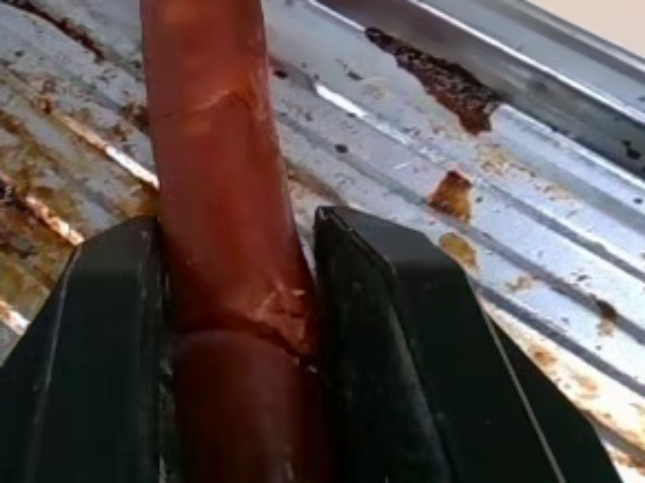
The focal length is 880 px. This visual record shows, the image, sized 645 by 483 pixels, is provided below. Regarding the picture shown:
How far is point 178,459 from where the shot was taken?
0.288 ft

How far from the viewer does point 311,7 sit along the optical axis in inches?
5.45

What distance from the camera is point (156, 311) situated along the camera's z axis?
0.08 m

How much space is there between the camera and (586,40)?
0.13 meters

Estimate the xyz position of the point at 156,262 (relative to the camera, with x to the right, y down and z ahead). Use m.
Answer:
(-0.017, 0.002, 0.088)

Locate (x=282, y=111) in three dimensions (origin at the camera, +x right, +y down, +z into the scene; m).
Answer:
(-0.006, -0.019, 0.128)

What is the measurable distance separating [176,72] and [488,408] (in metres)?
0.06

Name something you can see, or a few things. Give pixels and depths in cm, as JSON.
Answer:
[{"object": "sausage", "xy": [222, 222], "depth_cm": 9.3}]

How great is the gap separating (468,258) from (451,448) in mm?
55

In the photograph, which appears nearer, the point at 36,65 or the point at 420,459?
the point at 420,459

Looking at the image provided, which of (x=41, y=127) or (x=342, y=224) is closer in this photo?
(x=342, y=224)

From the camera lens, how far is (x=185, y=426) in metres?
0.09

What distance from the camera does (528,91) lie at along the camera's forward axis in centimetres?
12.9

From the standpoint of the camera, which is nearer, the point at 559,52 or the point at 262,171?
the point at 262,171

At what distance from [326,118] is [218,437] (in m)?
0.06

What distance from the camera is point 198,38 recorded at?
0.10 meters

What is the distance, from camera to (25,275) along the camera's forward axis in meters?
0.11

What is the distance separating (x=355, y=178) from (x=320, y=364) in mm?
39
